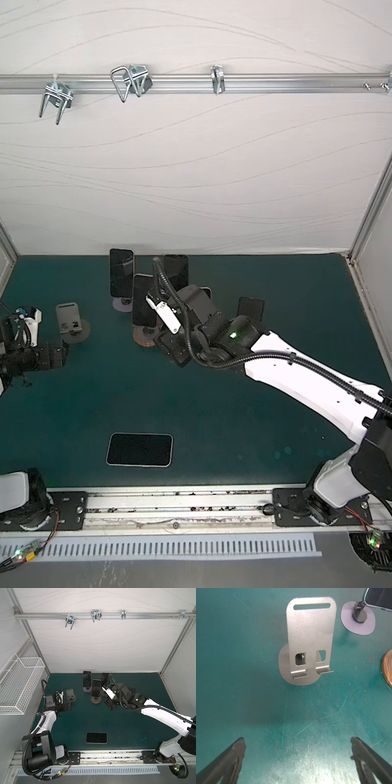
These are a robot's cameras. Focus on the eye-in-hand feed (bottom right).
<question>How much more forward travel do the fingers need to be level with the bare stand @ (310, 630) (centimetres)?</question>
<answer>8.0 centimeters</answer>
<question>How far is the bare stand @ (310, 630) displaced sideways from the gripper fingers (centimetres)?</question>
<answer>right by 1.6 centimeters</answer>
